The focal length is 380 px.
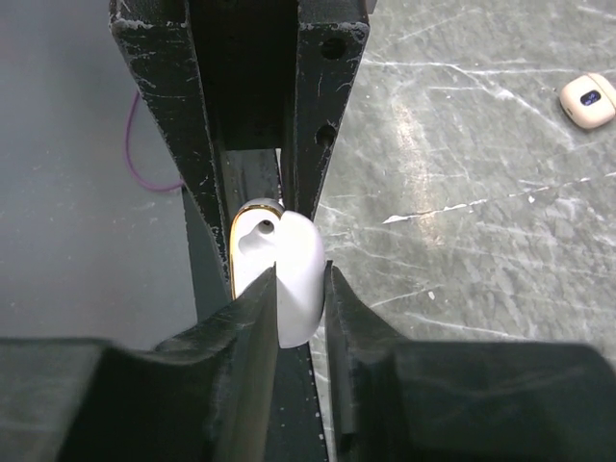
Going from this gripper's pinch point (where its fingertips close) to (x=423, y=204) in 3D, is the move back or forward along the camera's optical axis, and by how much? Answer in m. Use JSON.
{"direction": "forward", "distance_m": 0.254}

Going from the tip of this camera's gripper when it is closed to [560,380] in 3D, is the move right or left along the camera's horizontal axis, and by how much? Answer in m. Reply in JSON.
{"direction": "right", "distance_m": 0.026}

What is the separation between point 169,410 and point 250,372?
4.1 centimetres

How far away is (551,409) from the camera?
0.030m

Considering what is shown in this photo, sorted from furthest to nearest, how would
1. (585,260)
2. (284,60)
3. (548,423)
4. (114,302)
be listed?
1. (114,302)
2. (585,260)
3. (284,60)
4. (548,423)

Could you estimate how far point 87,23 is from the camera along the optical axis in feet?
1.738

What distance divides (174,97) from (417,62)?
38.7 cm

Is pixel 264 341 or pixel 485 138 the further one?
pixel 485 138

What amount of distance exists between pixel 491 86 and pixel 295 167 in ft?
1.202

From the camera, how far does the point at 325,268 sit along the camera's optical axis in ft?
0.473

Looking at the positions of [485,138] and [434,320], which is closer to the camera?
[434,320]

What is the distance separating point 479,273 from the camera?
1.250ft

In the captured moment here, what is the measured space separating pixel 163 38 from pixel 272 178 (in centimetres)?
33.3

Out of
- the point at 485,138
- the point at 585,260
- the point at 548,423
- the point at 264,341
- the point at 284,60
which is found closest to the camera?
the point at 548,423

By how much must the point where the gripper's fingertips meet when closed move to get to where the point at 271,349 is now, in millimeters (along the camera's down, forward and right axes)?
(24, -18, -10)

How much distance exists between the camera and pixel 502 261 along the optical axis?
14.95 inches

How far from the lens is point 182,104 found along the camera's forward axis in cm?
12.2

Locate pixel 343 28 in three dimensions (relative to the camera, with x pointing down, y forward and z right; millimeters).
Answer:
(-58, 108, 8)

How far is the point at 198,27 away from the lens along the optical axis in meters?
0.116

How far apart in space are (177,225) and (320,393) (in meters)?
0.246

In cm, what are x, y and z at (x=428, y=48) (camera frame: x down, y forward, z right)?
(-20.9, 43.7, 13.2)

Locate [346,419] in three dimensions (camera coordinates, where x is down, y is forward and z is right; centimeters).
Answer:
(3.1, 6.1, 0.5)

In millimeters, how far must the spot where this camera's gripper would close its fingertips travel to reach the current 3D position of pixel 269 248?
17

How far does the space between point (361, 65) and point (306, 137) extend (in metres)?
0.353

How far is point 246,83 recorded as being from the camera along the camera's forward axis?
143 millimetres

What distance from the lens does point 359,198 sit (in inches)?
16.40
